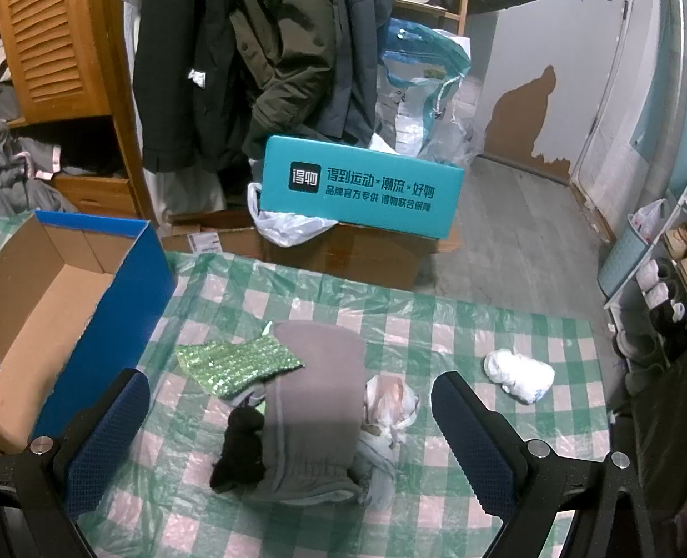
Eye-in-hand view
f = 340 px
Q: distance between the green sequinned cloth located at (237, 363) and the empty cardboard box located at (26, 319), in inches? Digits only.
14.0

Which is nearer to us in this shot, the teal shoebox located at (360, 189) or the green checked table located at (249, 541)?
green checked table

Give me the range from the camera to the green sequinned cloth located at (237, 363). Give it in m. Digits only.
0.284

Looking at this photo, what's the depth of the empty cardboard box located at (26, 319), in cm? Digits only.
32.8

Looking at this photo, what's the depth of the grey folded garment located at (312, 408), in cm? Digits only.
29.6

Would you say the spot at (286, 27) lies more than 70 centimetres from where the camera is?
no

